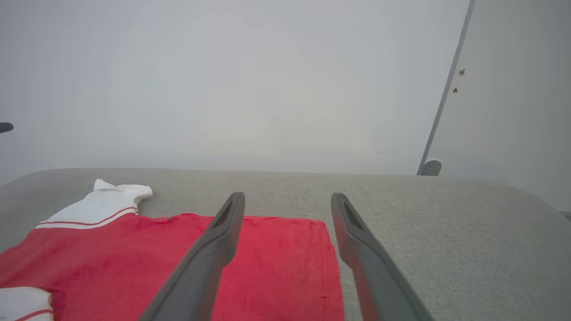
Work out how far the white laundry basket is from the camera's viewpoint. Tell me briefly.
I'd need a view that shows the white laundry basket, and this one doesn't.
